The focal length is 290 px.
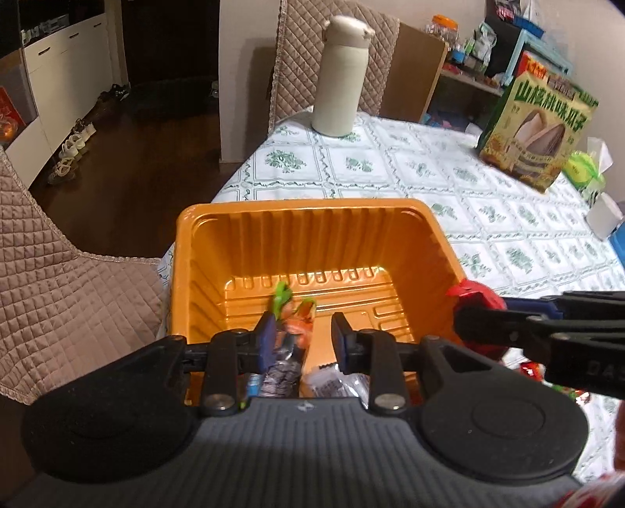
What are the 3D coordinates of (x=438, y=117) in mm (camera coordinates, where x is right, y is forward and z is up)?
(554, 1035, 539)

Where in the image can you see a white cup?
(604, 215)

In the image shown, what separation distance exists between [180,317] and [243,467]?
0.131m

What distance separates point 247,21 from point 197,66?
167.2cm

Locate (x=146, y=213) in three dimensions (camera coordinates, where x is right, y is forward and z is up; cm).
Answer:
(-75.7, 123.6, 16.2)

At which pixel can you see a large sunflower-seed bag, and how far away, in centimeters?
(535,129), 36.8 centimeters

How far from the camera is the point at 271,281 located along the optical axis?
0.253 m

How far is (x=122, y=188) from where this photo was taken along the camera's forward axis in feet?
4.356

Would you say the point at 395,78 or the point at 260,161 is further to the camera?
the point at 395,78

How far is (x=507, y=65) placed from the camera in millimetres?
833

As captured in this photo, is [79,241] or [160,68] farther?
[160,68]

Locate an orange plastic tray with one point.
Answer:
[313,231]

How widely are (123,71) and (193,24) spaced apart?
2.691 feet

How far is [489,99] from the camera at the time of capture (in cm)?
109.6

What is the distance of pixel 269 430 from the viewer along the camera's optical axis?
52 millimetres

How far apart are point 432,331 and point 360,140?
0.320 metres

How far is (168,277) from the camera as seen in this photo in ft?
0.931

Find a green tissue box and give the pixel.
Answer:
[584,172]

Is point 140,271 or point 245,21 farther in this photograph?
point 245,21

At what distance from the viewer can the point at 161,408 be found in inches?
2.09

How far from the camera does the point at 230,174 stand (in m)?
1.451

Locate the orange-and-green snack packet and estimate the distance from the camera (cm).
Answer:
(291, 313), 22.7 cm

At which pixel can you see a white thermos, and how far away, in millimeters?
(342, 76), 354 millimeters
